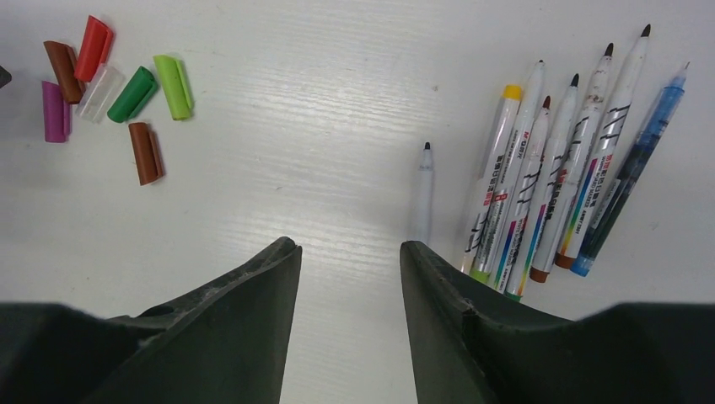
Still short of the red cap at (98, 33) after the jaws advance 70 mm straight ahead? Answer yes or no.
yes
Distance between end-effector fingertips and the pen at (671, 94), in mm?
About 187 mm.
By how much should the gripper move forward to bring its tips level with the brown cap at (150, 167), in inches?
3.6 in.
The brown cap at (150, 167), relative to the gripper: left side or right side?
Should be left.
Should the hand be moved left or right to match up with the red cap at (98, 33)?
Should be left.
